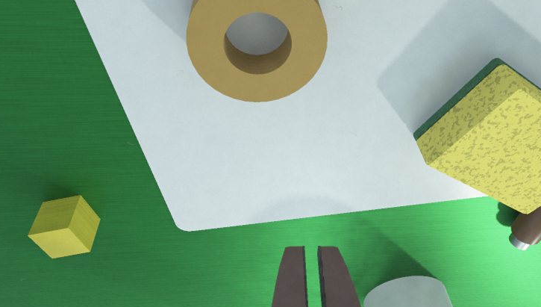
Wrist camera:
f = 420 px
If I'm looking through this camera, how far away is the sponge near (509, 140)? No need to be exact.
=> 231 mm, roughly.
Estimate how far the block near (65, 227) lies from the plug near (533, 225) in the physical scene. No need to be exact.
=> Around 332 mm.
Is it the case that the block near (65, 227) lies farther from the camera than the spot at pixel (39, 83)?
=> yep
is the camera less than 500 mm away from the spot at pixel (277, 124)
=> yep
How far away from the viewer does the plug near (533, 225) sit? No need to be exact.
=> It's about 308 mm away.
